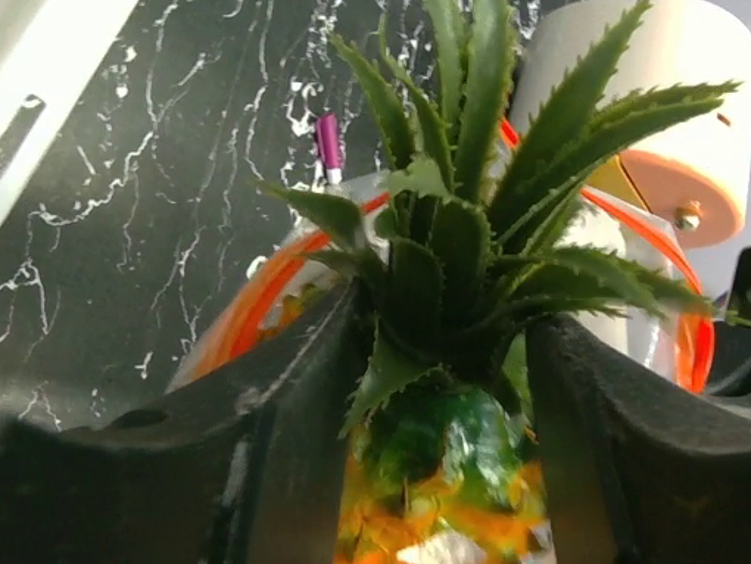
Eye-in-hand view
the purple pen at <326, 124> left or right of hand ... left
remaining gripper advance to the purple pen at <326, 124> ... 11.1 inches
